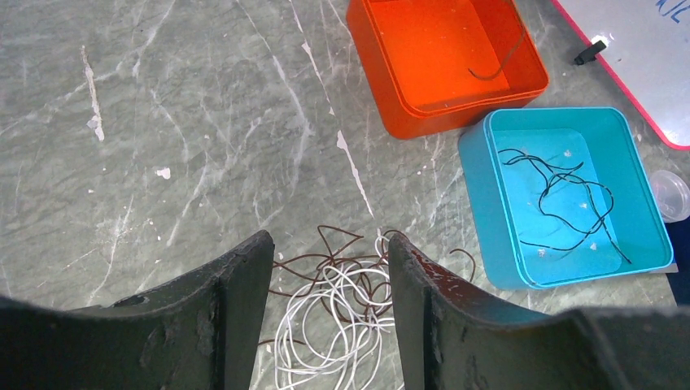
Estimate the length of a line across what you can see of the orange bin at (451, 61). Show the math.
Physical size ≈ 19.6 cm
Opposite edges: (367, 78), (522, 23)
Size in pixels = sqrt((522 - 367)^2 + (78 - 23)^2) = 164 px
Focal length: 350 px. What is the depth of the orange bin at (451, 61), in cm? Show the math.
Depth = focal length * physical size / size in pixels = 350 * 19.6 / 164 = 41.8 cm
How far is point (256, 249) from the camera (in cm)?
12.1
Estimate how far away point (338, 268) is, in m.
0.342
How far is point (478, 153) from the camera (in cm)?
37.1
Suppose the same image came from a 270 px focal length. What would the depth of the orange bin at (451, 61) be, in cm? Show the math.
Depth = focal length * physical size / size in pixels = 270 * 19.6 / 164 = 32.3 cm
